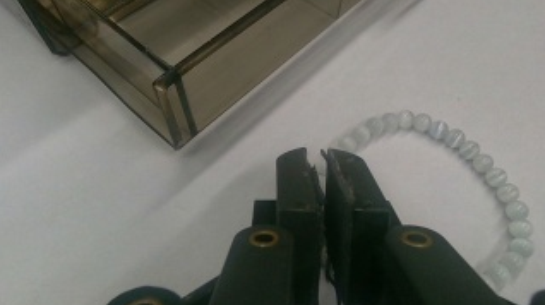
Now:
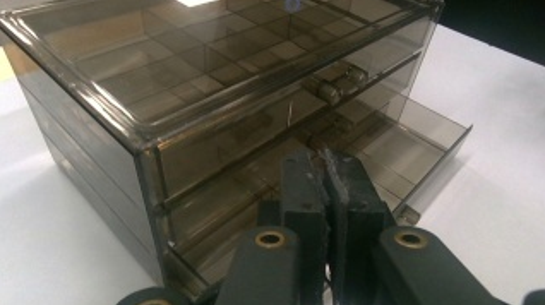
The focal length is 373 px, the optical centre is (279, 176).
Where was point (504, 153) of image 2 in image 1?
out of view
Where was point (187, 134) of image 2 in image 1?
moved
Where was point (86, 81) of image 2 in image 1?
out of view
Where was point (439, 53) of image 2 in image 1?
out of view
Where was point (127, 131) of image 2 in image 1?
moved
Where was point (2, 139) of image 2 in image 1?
out of view
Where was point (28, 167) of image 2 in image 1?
out of view
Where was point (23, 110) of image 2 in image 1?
out of view
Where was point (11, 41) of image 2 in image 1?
out of view
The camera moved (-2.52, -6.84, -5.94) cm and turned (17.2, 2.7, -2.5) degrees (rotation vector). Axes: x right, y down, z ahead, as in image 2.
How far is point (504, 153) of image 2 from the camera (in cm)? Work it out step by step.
Same point in image 1: out of view, so can't triangulate
Depth ≈ 31.2 cm
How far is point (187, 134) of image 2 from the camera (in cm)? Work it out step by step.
Same point in image 1: it moved, so can't triangulate
Depth ≈ 13.7 cm
